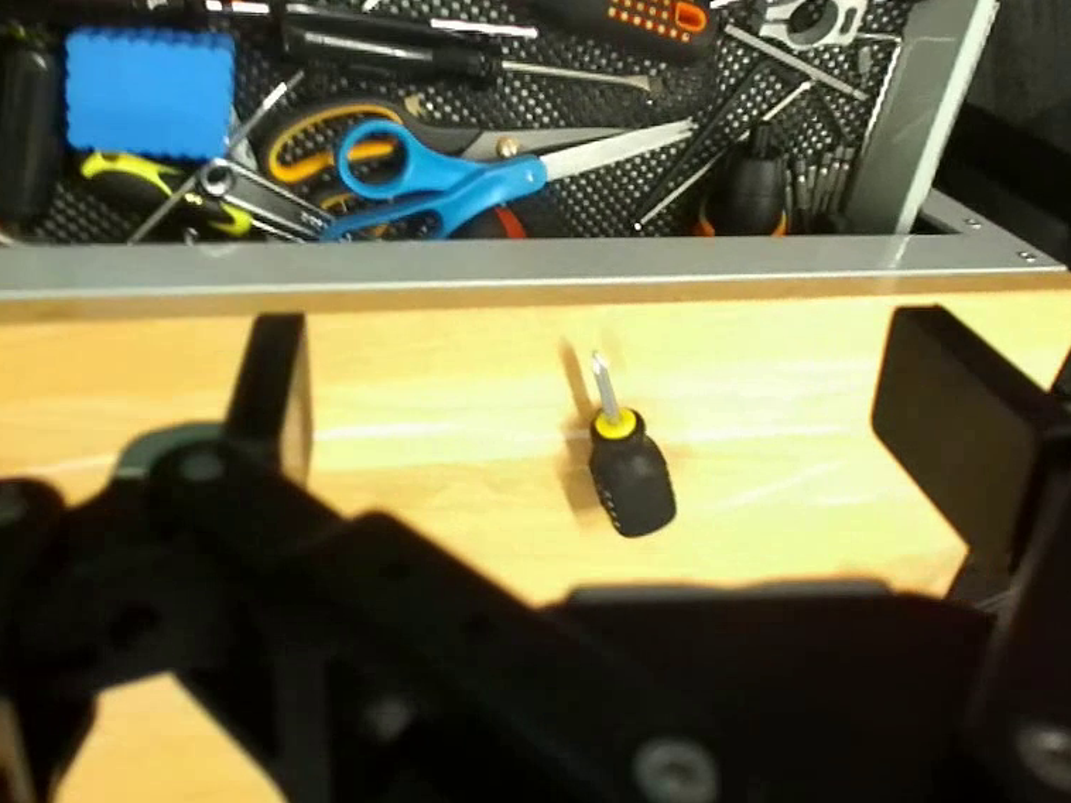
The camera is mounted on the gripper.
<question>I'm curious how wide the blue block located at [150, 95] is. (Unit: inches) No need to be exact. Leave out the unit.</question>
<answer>3</answer>
